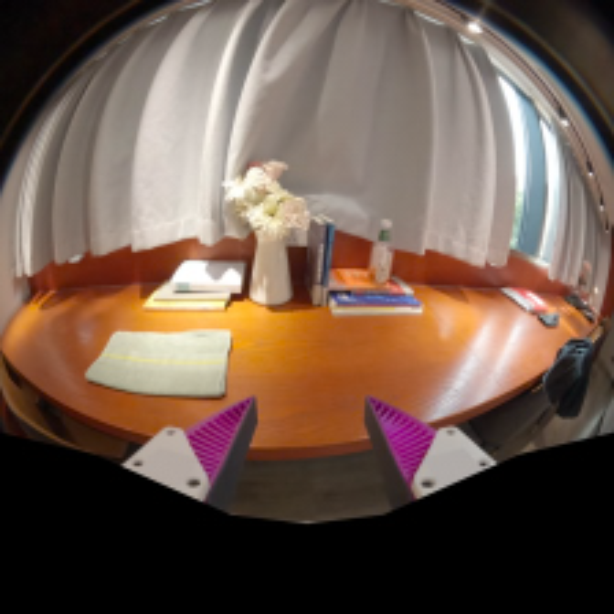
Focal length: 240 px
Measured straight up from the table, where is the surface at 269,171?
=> It's 37.1 cm up.
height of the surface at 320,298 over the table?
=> Its height is 2.2 cm.
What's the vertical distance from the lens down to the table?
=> The camera is at 33.9 cm.
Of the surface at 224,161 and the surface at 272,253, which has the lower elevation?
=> It's the surface at 272,253.
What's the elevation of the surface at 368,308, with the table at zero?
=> It's 1.8 cm up.
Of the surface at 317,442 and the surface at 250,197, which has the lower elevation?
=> It's the surface at 317,442.
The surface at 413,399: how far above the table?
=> It's 0.0 cm up.
